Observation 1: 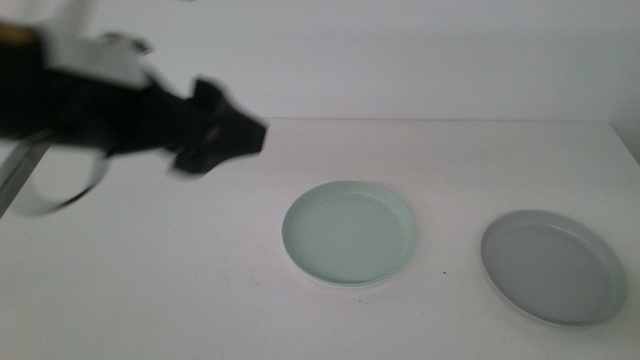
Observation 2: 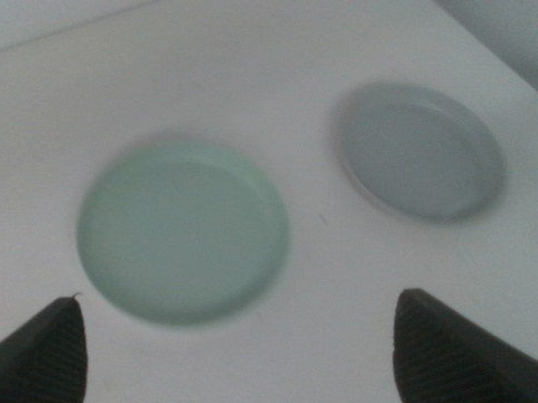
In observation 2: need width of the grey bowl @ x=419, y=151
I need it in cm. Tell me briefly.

Approximately 19.2 centimetres.

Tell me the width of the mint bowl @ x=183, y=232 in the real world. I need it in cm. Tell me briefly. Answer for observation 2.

roughly 19.9 centimetres

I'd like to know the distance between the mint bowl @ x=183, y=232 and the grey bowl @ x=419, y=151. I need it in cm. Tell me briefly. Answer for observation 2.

The distance is about 28.8 centimetres.

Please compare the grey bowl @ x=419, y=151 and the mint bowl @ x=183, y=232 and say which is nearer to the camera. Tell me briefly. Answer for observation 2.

The mint bowl is closer to the camera.

